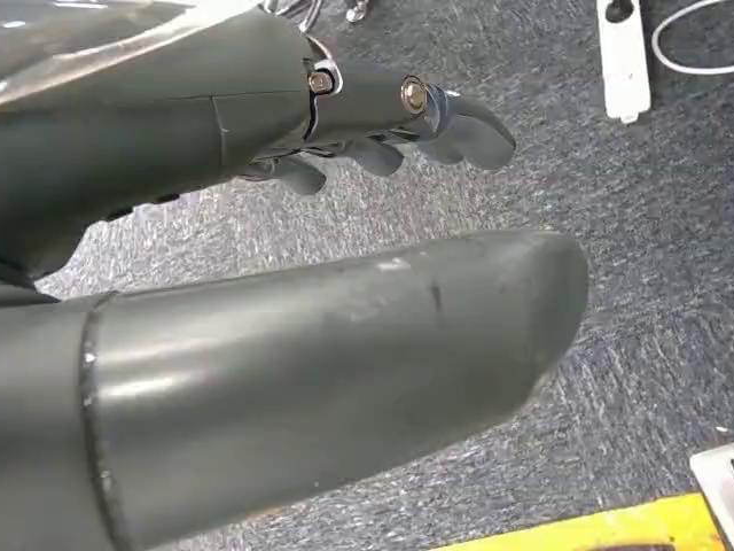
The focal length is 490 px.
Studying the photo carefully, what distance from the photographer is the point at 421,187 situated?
71.0 centimetres

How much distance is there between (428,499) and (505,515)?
8.8cm

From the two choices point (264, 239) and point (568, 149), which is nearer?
point (568, 149)

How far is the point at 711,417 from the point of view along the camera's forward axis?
1.542ft

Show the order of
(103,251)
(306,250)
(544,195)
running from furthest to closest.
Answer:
(103,251) → (306,250) → (544,195)

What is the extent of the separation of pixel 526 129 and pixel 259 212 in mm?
443

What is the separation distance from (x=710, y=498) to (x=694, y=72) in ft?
1.58

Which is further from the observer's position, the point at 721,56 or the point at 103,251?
the point at 103,251

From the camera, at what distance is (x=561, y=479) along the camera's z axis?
510mm

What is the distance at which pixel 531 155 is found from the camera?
648 mm

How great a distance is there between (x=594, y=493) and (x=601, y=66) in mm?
530

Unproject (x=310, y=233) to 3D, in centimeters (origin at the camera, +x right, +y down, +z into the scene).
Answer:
(-8.9, -6.6, 77.3)

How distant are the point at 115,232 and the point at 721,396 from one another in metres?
1.02

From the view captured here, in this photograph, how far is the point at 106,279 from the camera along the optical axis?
3.129 feet

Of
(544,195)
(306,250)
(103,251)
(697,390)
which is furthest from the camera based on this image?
(103,251)

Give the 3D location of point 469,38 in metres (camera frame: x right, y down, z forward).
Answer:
(0.160, -0.369, 0.761)

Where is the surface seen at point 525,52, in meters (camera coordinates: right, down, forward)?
(0.230, -0.324, 0.707)

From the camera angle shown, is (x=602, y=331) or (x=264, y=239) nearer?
(x=602, y=331)

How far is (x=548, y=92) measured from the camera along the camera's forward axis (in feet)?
2.19

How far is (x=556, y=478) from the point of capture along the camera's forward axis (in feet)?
1.68

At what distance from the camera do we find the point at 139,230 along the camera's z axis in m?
0.96

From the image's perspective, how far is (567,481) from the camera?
19.99 inches
